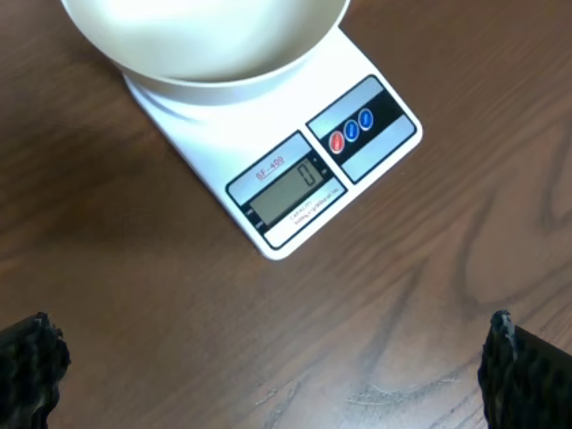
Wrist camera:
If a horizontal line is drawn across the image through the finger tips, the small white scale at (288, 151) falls above it.
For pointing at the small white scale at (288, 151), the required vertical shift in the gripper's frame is down.
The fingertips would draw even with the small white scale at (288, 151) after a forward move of 21.7 cm.
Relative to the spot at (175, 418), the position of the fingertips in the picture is higher.
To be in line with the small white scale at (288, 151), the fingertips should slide 0.8 cm to the right.
